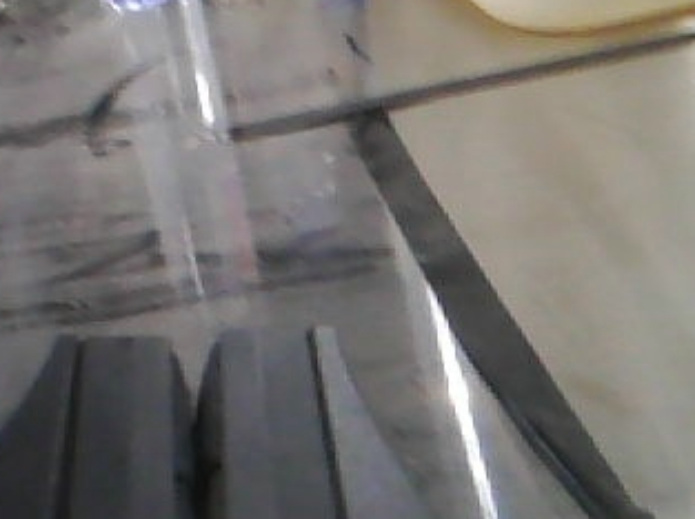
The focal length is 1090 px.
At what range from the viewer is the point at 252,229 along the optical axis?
363 mm

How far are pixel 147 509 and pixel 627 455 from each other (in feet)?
0.60

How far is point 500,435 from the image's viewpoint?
10.20 inches

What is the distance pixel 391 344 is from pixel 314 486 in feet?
0.68

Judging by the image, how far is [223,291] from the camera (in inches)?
13.00

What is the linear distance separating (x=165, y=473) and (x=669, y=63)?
382 millimetres

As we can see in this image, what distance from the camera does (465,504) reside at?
24.2 cm

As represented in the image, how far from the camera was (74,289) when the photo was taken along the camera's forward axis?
0.34 m

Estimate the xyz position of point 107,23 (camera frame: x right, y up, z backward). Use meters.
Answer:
(-0.139, 0.138, -0.621)

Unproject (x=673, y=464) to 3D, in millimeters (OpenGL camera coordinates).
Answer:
(66, -41, -244)

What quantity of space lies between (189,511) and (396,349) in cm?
21.0

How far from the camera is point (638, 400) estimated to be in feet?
0.87

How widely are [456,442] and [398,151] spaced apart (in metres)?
0.16

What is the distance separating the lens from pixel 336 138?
0.42 m

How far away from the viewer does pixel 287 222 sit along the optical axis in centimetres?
36.5

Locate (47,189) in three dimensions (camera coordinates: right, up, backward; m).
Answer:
(-0.116, 0.026, -0.416)

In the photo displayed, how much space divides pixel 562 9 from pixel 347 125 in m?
0.11

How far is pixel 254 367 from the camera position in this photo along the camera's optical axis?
4.04 inches
